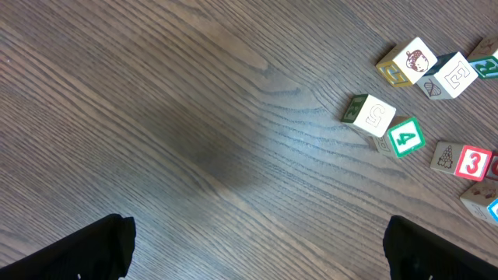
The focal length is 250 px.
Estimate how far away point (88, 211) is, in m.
0.251
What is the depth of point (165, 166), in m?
0.250
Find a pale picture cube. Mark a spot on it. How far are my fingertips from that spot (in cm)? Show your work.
Where the fingertips would meet: pixel (247, 230), depth: about 9.5 cm
Pale picture cube: pixel (369, 115), depth: about 22.5 cm
Ahead = object depth - fingertip depth = 22.5 - 9.5 = 13.0 cm
Right of the fingertips: about 10.8 cm
Down from the fingertips: about -5.6 cm
Straight-line distance = sqrt(ahead^2 + right^2 + down^2) = sqrt(13.0^2 + 10.8^2 + (-5.6)^2) = 17.8 cm
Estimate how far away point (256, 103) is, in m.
0.249
